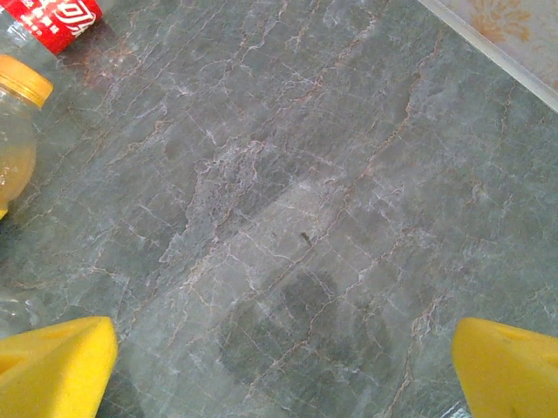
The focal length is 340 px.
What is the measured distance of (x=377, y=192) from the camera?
0.674 ft

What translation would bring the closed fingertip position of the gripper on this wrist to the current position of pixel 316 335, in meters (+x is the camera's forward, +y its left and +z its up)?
(0.094, -0.019, -0.036)

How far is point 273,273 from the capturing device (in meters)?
0.198

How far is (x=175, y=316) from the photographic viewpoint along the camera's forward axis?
0.196 m

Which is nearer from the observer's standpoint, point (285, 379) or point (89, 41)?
point (285, 379)

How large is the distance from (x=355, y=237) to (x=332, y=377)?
0.254 feet

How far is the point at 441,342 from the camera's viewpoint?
0.182 m

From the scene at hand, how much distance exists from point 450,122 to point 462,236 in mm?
73

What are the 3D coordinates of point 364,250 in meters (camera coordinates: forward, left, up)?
(0.197, -0.048, -0.026)

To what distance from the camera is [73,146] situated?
0.755ft

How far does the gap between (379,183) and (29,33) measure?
0.238 m

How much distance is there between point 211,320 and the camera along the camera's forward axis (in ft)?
0.637

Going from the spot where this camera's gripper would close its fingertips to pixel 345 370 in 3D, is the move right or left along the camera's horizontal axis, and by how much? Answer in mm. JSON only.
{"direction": "right", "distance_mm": 34}

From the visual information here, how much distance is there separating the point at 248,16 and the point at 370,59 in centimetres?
9.5

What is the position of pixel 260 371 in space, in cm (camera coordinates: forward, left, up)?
(18.5, 1.2, -9.0)

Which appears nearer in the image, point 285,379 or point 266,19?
point 285,379

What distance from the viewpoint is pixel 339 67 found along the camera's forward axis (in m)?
0.230

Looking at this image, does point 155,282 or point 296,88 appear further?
point 296,88

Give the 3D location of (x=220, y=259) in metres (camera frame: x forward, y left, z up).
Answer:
(0.203, 0.037, -0.031)

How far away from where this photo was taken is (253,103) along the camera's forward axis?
22.8 cm

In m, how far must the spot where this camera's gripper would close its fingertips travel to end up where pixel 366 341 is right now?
0.109

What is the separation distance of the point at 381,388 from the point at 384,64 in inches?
7.81

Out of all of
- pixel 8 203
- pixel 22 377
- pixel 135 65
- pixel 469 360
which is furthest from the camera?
pixel 135 65

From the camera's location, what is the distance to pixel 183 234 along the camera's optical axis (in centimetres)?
20.8

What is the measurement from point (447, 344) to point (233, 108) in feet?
0.627

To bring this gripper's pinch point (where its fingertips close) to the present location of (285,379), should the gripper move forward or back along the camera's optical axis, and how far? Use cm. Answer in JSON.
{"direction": "forward", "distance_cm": 9.0}

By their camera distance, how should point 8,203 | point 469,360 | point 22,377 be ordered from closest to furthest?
1. point 22,377
2. point 469,360
3. point 8,203
